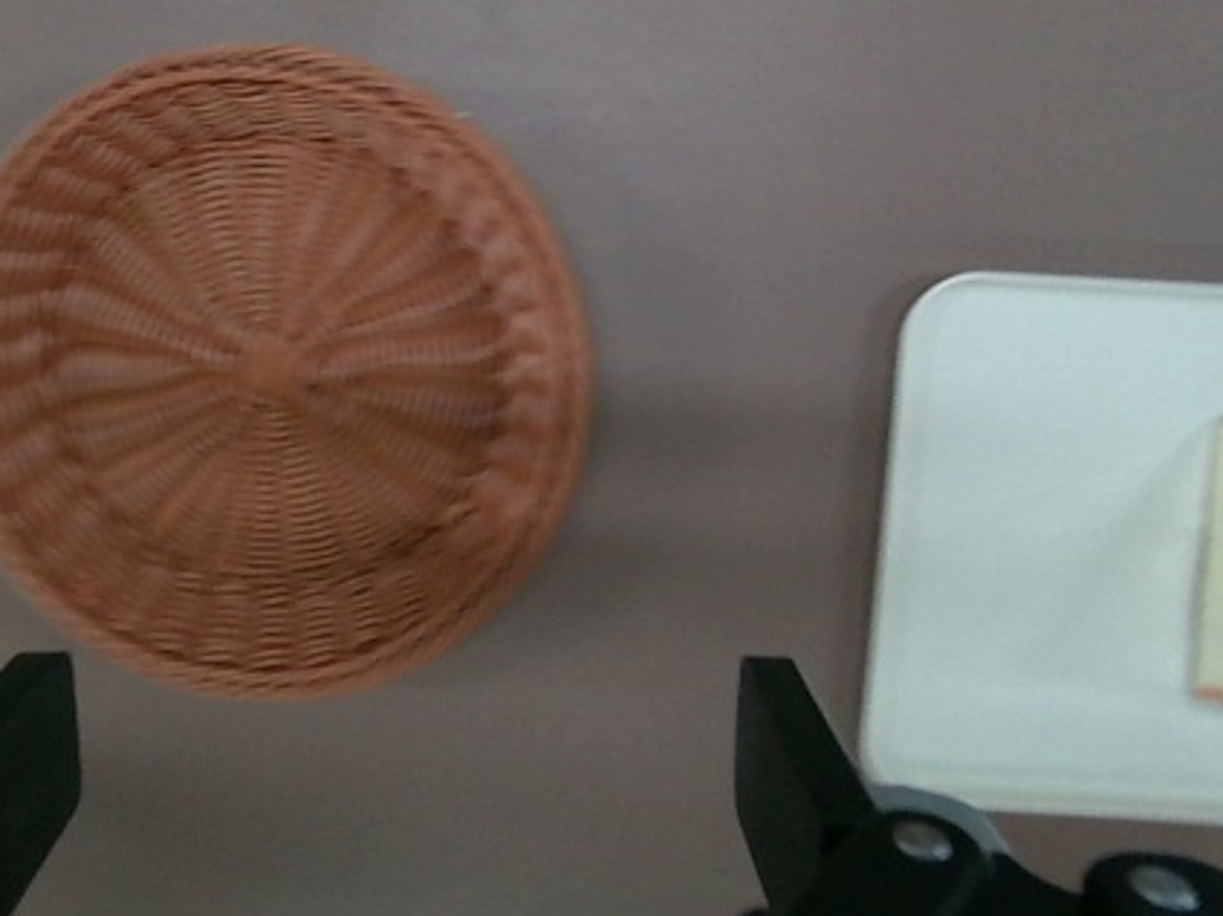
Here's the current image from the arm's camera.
Toward the basket located at column 261, row 371: must the tray located at column 1042, row 556 shift left or right in the frame?

left

Is the basket located at column 261, row 371 narrow enough to be grasped by fingers that can open only to 10cm?

no

With the tray located at column 1042, row 556 as the reference, is the basket located at column 261, row 371 down or up on screen?

up

